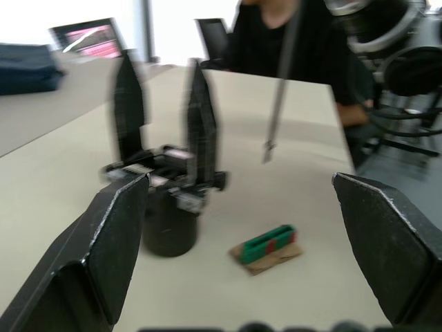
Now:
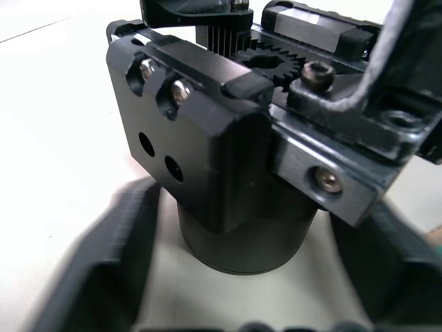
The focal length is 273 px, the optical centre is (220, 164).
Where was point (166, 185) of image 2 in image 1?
on the gripper
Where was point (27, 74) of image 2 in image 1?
[45, 176]
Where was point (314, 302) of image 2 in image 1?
[204, 275]
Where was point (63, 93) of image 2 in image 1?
[71, 187]
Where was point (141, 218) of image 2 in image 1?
on the gripper
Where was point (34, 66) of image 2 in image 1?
[48, 170]
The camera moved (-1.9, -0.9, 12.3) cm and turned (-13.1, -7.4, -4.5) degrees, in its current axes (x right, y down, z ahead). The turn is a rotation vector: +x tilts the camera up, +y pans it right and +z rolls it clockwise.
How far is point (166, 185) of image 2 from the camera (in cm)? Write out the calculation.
Match in image 1: it moves with the camera, so can't triangulate
Depth by eye ≈ 6.6 cm
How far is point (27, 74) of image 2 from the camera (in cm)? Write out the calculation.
Match in image 1: (45, 176)
Lens distortion: small
Corrected for the turn = (45, 176) rotated by (13.1, 7.4, 4.5) degrees = (90, 102)
Disparity in x = 90 - 27 = 63 px
Pixels from centre = 90 - 220 = -130 px
Depth = (focal length * move right - pixels from centre * move ahead) / disparity = (273 * (-1.9) - (-130) * 12.3) / 63 = (-518.7 - (-1599)) / 63 = 1080.3 / 63 = 17.1 cm
